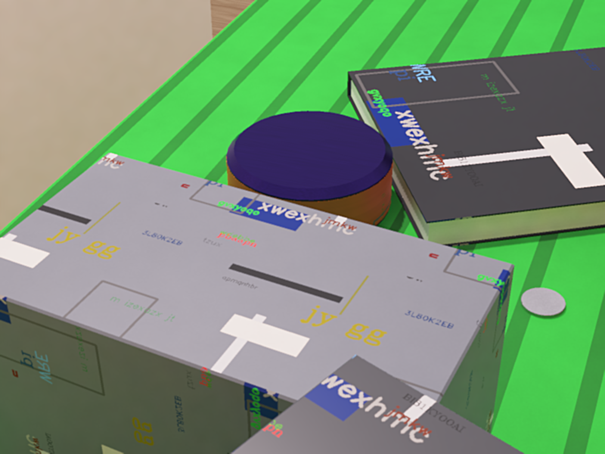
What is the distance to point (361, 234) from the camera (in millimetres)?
362

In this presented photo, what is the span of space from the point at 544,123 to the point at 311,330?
0.30m

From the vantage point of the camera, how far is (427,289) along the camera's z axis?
337 mm

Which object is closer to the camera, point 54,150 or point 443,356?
point 443,356

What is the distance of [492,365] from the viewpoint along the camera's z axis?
0.36m

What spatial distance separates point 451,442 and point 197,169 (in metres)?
0.36

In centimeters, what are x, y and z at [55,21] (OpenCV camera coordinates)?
(-24.0, -20.0, 100.1)

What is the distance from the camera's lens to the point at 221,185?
38.9 cm

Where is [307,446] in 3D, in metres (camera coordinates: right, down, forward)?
(0.001, 0.050, 0.235)

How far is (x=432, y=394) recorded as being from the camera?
297mm

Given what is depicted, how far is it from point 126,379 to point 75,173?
0.865ft

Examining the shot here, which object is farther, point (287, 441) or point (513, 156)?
point (513, 156)

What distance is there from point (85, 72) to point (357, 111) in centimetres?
52.5

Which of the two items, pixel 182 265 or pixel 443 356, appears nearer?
pixel 443 356

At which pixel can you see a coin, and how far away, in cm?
[543,303], 47.1 cm

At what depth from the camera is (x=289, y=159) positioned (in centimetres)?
51.3

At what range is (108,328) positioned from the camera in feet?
1.05

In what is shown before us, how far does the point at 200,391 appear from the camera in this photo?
0.31 metres
